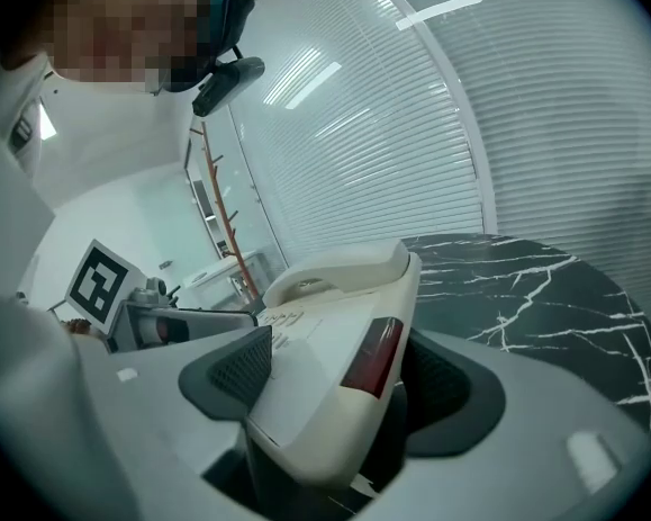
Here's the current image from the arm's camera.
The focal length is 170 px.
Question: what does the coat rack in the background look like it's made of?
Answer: Brown wood

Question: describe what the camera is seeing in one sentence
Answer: A gripper with dark textured pads is around an off-white desk phone over a black, white-veined tabletop, with a person at the upper left, a wooden coat rack and blinds behind glass in the background.

Question: Give the depth of the dark red strip at (372, 356) relative to the camera. Roughly is fine. Write numbers in words.
Answer: Six centimetres.

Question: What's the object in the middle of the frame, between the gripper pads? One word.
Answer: telephone

Question: I'd like the distance from the camera to the surface at (486, 288). Roughly is fine. Write numbers in words.
Answer: Twenty-one centimetres.

